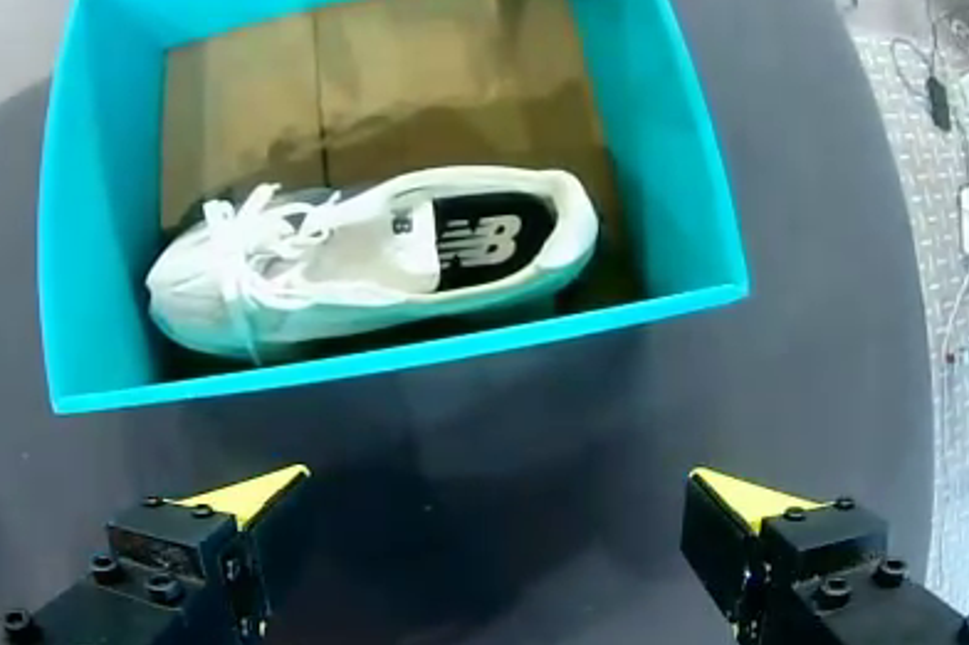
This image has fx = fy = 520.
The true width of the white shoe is 7.6 cm.
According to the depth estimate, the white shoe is 26.2 cm from the camera.
